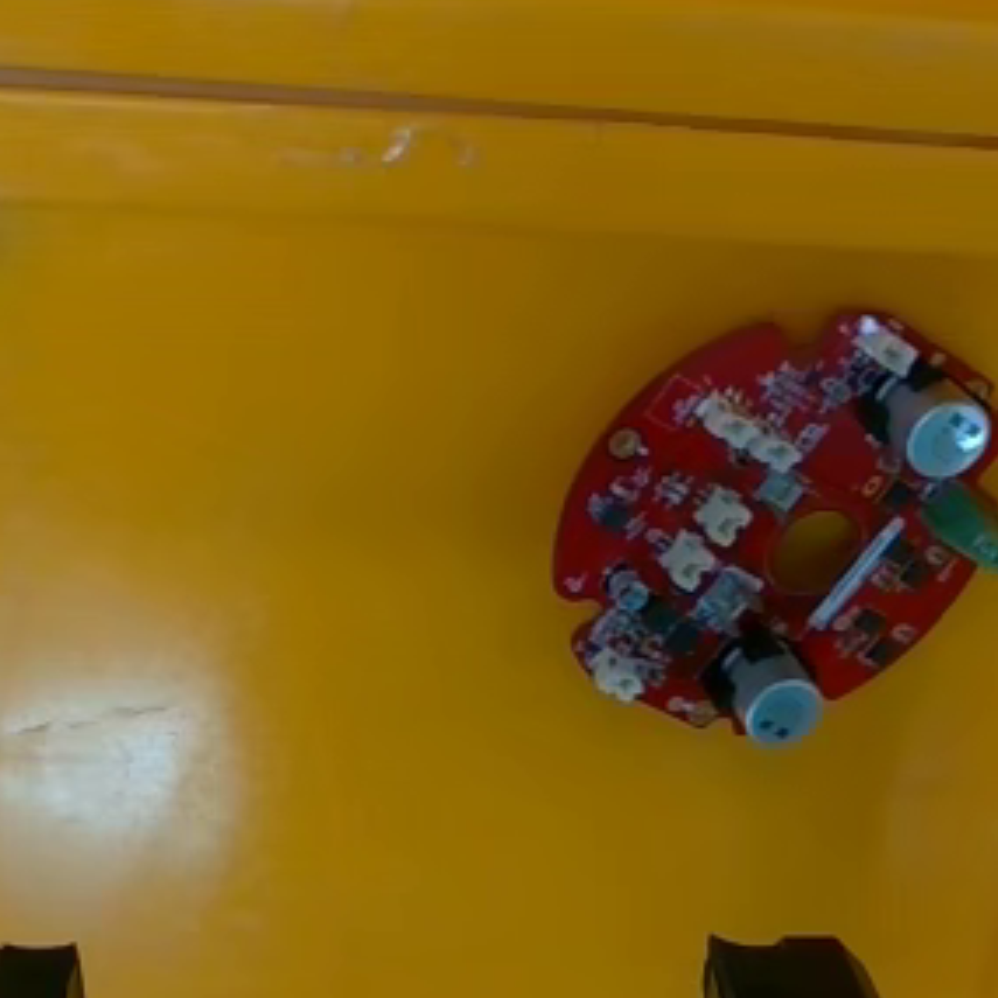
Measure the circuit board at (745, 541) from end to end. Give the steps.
Real size: about 9.4 cm
Edges: (582, 664), (975, 371)
Size in the image = sqrt((975 - 582)^2 + (664 - 371)^2) = 490 px
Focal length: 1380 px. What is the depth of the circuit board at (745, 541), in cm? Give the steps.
Distance = focal length * real size / size in the image = 1380 * 9.4 / 490 = 26.5 cm
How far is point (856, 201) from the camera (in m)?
0.19
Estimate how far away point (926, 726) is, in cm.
29.6
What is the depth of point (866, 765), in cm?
29.9
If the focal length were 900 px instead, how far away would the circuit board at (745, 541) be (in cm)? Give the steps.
Distance = focal length * real size / size in the image = 900 * 9.4 / 490 = 17.3 cm
